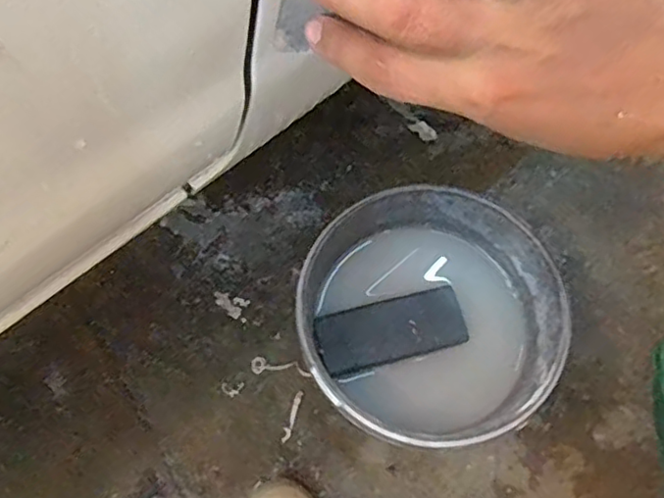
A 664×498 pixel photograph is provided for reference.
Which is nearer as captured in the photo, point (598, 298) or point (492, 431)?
point (492, 431)

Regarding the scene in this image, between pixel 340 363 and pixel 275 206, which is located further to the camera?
pixel 275 206

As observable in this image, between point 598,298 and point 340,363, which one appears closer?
point 340,363

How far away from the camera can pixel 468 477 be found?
0.718 m

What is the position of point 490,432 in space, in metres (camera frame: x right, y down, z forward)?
(0.127, 0.148, 0.511)

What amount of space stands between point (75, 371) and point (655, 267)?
74.2 cm

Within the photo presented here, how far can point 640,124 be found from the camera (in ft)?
0.868

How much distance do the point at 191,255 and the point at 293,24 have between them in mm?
550

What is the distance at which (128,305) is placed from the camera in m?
0.783

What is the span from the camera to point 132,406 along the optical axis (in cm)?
74.8

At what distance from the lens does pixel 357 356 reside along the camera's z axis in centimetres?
60.2

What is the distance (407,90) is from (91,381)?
2.090ft

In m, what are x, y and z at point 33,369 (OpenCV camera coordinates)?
(-0.375, 0.151, 0.764)

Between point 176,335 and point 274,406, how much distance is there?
0.152 meters

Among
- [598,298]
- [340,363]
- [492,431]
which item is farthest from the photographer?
[598,298]

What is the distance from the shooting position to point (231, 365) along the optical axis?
30.12 inches

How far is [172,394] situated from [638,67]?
640 mm

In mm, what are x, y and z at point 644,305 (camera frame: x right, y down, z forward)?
(382, 69, 789)

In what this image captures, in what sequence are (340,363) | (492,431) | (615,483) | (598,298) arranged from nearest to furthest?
(492,431), (340,363), (615,483), (598,298)

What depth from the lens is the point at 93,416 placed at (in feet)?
2.468

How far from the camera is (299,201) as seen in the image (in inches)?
33.06

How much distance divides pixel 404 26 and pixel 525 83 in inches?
2.18

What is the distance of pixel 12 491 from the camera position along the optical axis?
28.71 inches
